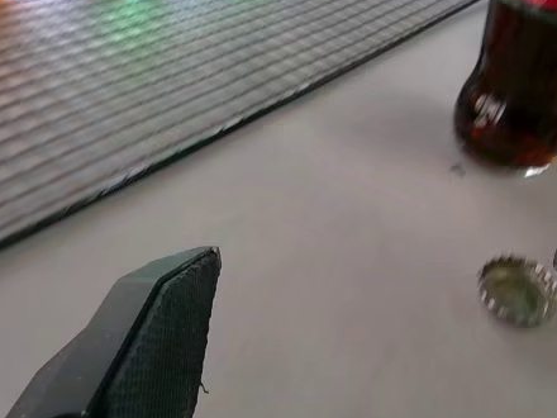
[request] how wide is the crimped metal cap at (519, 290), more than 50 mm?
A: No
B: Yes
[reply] A
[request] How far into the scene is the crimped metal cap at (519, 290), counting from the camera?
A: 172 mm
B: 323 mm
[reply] A
